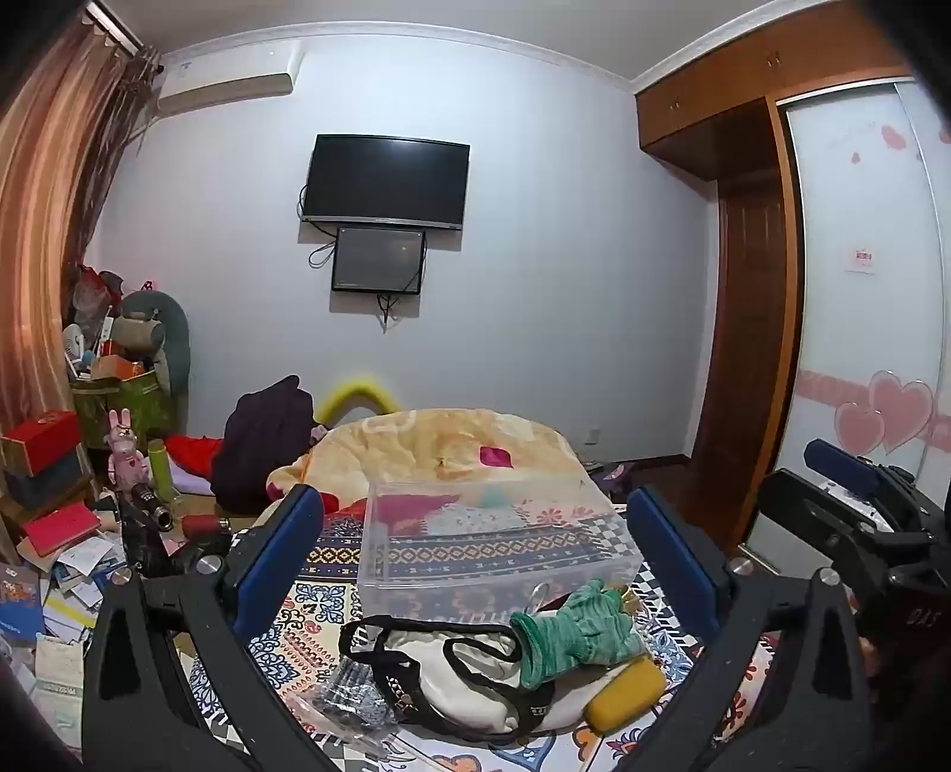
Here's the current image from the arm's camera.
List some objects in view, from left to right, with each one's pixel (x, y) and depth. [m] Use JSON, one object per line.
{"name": "dark purple jacket", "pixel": [268, 429], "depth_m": 0.843}
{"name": "black television", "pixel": [352, 179], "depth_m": 1.378}
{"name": "yellow blanket", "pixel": [433, 445], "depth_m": 0.919}
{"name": "clear plastic box", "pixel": [479, 551], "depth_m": 0.387}
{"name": "green striped glove", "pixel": [592, 626], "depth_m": 0.209}

